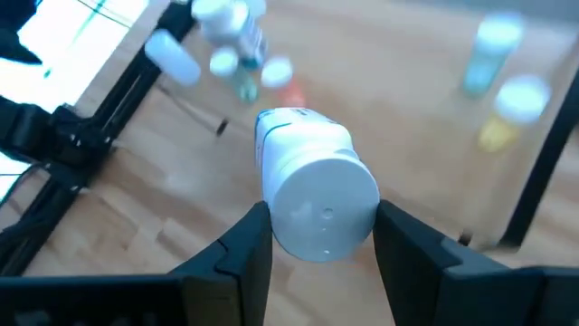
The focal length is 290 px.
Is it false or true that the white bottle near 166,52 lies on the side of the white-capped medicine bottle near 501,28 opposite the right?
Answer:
True.
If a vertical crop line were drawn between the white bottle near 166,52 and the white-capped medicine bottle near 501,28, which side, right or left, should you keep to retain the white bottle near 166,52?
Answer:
Left.
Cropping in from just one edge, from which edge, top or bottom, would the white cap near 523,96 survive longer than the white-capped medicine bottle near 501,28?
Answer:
Top.
